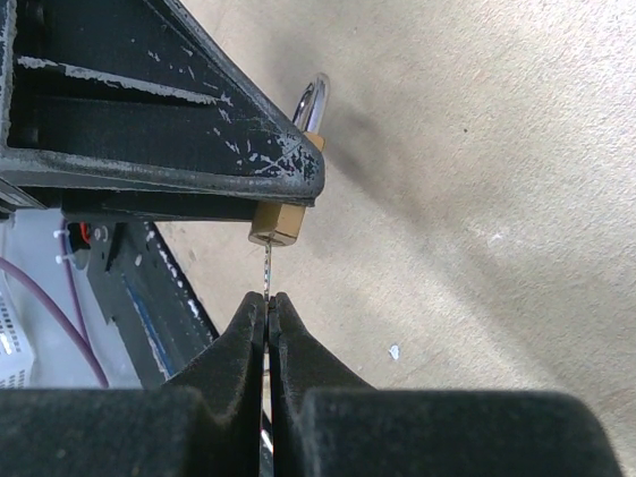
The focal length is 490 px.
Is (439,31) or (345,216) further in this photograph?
(345,216)

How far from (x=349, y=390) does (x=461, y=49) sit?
0.505 ft

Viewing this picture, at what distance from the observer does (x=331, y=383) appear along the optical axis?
0.080 meters

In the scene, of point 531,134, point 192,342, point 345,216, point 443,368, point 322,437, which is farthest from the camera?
point 192,342

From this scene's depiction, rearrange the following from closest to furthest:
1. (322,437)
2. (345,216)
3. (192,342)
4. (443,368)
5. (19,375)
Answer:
1. (322,437)
2. (443,368)
3. (345,216)
4. (192,342)
5. (19,375)

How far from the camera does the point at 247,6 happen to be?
0.812 ft

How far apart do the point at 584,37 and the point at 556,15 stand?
11 millimetres

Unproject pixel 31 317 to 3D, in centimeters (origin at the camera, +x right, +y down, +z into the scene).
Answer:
(-42.2, 11.6, 68.2)

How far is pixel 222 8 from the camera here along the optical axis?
0.264 meters

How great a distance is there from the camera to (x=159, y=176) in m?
0.116

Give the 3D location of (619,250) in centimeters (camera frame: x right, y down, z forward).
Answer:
(7.8, 0.3, 13.5)

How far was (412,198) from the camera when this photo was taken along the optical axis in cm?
18.3

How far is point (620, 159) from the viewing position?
134 mm

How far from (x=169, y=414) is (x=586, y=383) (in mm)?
142

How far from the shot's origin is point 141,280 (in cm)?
36.5

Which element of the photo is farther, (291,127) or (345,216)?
(345,216)

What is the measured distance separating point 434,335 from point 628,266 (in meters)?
0.066

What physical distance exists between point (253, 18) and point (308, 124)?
110 mm

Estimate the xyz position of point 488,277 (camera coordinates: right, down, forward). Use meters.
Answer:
(0.054, 0.012, 0.163)

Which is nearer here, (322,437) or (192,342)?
(322,437)

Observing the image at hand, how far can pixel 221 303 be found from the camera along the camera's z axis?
287 millimetres

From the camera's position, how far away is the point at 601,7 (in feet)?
0.442

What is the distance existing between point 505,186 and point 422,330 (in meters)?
0.059
